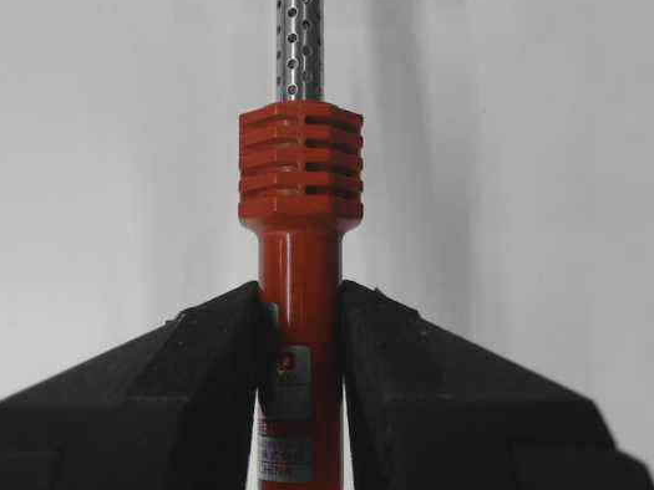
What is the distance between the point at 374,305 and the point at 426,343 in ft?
0.086

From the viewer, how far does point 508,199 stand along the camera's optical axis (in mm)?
225

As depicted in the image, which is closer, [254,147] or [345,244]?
[254,147]

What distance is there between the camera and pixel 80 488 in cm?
6.9

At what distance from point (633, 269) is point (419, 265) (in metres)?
0.063

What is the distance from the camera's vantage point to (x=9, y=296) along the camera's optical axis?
207mm

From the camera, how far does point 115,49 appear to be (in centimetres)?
20.4

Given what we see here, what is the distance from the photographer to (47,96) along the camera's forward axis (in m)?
0.203

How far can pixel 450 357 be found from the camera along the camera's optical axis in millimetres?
100

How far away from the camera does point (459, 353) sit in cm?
10.3

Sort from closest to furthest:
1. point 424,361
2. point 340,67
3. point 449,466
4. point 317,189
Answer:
point 449,466, point 424,361, point 317,189, point 340,67

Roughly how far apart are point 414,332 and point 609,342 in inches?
5.48

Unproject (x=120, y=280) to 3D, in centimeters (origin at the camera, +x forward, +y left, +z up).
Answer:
(21.1, 5.4, -0.9)

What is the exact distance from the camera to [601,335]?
0.766 feet

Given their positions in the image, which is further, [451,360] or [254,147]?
[254,147]

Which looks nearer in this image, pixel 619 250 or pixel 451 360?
pixel 451 360

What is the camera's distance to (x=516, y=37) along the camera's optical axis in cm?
22.0

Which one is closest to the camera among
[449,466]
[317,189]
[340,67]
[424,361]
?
[449,466]

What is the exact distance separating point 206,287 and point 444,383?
13.3 centimetres

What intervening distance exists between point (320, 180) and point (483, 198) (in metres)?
0.085

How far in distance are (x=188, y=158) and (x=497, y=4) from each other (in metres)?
0.091

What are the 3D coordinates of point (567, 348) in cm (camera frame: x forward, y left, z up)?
(23.2, -6.9, -3.0)

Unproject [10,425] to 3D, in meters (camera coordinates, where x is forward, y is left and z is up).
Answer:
(0.076, 0.030, -0.017)
